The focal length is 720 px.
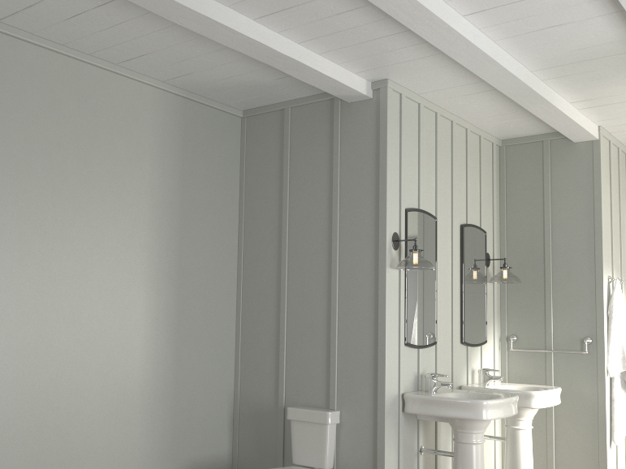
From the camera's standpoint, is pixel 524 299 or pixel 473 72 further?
pixel 524 299

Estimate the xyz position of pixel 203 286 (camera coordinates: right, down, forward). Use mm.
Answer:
(-716, 337, 4652)

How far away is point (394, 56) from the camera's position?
13.2 ft

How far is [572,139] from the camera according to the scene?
537 cm

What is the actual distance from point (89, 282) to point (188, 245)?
80 cm

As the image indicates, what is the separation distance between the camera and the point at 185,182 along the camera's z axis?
15.0 ft

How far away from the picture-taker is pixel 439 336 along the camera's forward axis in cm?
473

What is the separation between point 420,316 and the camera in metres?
4.53

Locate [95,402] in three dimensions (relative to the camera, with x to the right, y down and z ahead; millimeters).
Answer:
(-1208, 934, 3912)

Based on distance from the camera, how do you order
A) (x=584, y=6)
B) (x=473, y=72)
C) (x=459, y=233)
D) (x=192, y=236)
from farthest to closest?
(x=459, y=233) > (x=192, y=236) > (x=473, y=72) > (x=584, y=6)

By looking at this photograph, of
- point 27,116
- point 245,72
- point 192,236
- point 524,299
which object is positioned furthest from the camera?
point 524,299

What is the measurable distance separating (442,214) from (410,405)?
4.45 feet

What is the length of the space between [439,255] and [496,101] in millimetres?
1074

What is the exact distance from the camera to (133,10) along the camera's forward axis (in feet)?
11.3

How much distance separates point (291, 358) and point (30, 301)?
1.68 m

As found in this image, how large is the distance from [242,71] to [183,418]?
7.08 feet

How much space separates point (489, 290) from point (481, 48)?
2.32m

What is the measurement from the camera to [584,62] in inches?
161

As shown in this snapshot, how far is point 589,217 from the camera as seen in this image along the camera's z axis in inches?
210

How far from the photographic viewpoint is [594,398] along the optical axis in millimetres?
5163

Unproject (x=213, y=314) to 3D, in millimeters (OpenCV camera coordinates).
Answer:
(-656, 530, 4714)

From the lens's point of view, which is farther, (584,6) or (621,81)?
(621,81)

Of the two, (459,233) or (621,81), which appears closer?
(621,81)
